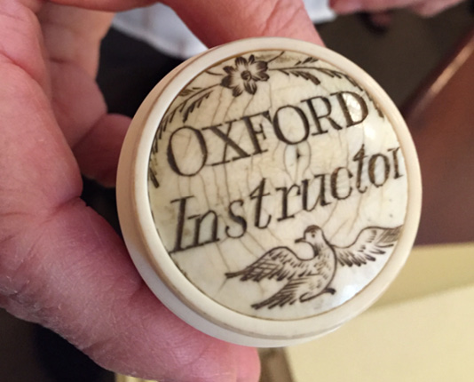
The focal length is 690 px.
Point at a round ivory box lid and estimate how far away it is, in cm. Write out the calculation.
Position in the image: (269, 192)
Edges: (266, 40), (269, 344)
Size in pixels = sqrt((269 - 266)^2 + (344 - 40)^2) = 304 px
True size: about 6.1 cm
Depth = focal length * true size / size in pixels = 690 * 6.1 / 304 = 13.8 cm
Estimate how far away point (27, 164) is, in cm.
15.2
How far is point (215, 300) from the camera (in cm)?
13.4
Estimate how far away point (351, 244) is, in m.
0.140
